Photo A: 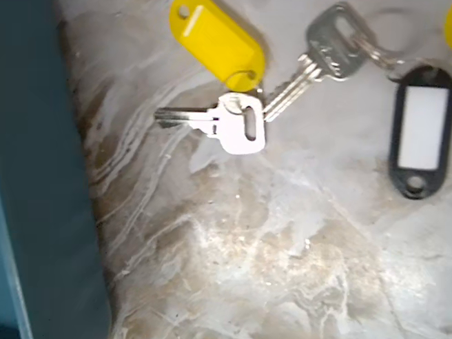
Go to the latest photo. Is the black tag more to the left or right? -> right
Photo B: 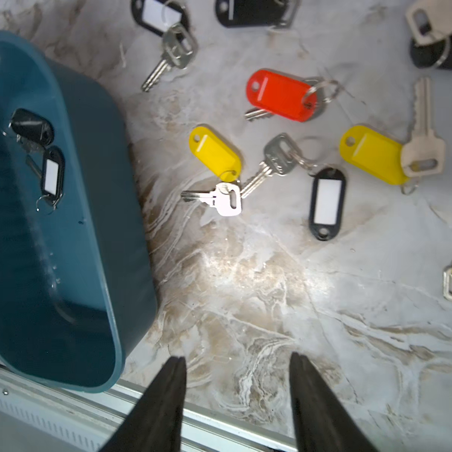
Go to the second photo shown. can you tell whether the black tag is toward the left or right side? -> right
